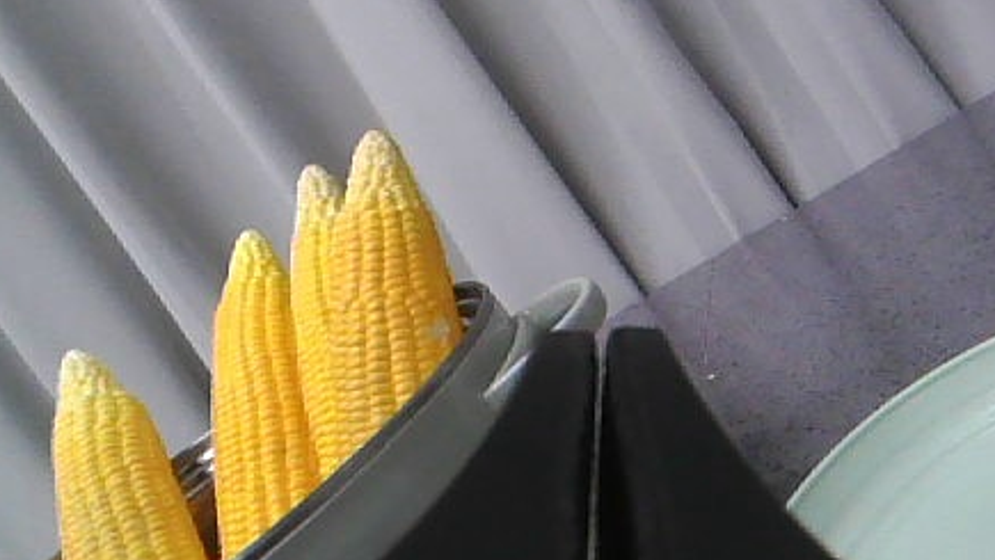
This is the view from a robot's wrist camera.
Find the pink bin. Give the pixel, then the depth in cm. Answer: Can't see any pink bin.
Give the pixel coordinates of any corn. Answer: (383, 280)
